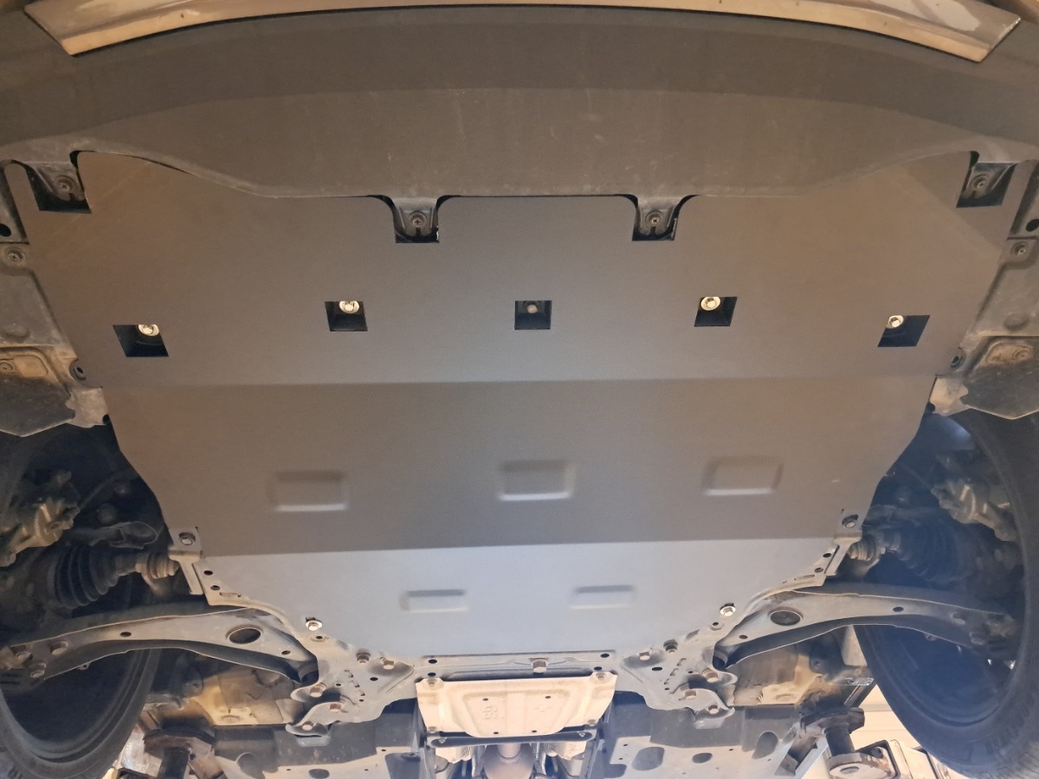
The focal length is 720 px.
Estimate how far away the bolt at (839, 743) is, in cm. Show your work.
Endpoints: (835, 726), (843, 754)
Physical span ≈ 6.4 cm
Apparent span = √((843 − 835)² + (754 − 726)²) = 29 px
Depth = focal length × physical span ÷ apparent span = 720 × 6.4 ÷ 29 = 158.9 cm
